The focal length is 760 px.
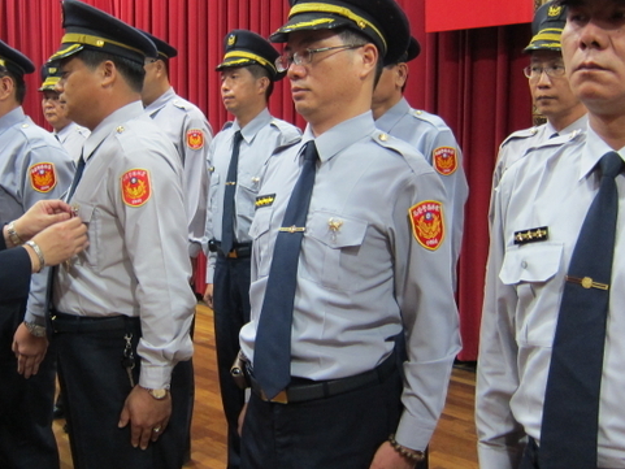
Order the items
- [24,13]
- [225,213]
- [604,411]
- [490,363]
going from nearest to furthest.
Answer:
1. [604,411]
2. [490,363]
3. [225,213]
4. [24,13]

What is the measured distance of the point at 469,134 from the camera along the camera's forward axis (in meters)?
4.44

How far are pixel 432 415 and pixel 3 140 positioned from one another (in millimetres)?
1713

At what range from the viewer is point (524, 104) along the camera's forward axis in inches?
165

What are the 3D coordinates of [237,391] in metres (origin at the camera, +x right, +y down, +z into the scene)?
(-0.30, 0.61, 3.00)

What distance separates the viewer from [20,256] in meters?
1.68

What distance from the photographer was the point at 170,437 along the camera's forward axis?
1924 millimetres

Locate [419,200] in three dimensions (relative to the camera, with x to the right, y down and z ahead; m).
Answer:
(0.21, -0.07, 1.56)

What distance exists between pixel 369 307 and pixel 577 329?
49 centimetres

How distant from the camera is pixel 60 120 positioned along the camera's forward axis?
3.79m

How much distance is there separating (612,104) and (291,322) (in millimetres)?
709

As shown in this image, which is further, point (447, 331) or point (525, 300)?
point (447, 331)

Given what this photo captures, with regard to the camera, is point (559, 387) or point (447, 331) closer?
point (559, 387)

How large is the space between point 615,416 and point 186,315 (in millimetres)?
1037

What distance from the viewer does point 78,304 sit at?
188 centimetres

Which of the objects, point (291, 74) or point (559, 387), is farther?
point (291, 74)

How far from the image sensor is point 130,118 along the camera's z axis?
1.97 meters

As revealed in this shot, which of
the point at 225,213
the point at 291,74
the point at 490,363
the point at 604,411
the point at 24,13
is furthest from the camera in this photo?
the point at 24,13

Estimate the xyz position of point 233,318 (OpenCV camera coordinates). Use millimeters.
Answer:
(-316, 333, 3023)

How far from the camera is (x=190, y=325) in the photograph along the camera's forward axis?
1.95 meters

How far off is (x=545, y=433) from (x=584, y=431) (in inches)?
2.2

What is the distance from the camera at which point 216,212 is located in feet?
10.8

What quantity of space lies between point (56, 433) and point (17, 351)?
1.62 m
